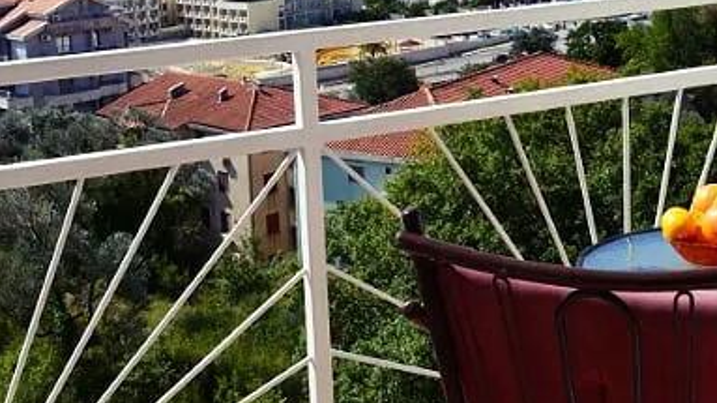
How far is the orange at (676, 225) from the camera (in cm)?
162.7
